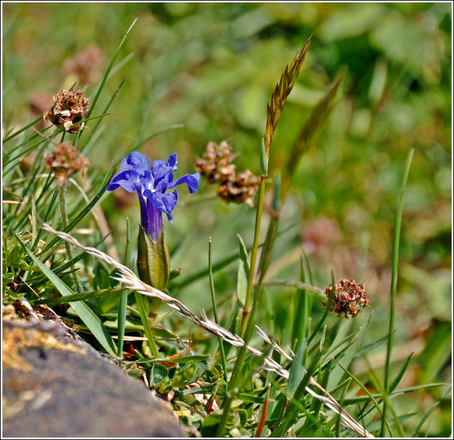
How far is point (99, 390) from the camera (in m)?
0.925
